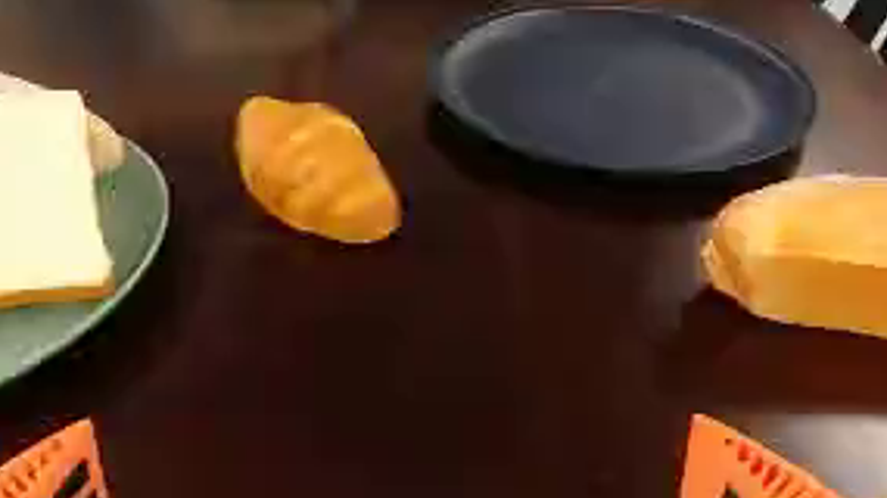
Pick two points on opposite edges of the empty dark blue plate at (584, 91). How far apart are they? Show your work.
Physical span ≈ 24.9 cm
Edge pixels: (430, 75), (814, 116)
Span in the image = √((814 - 430)² + (116 - 75)²) = 386 px
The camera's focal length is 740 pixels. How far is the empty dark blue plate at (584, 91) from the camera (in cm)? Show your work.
Distance = focal length · physical span / span in the image = 740 · 24.9 / 386 = 47.7 cm
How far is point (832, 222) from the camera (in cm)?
31.7
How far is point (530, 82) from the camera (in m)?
0.527
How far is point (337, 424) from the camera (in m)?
0.304
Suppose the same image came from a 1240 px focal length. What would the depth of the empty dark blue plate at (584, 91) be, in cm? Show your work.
Distance = focal length · physical span / span in the image = 1240 · 24.9 / 386 = 80.0 cm
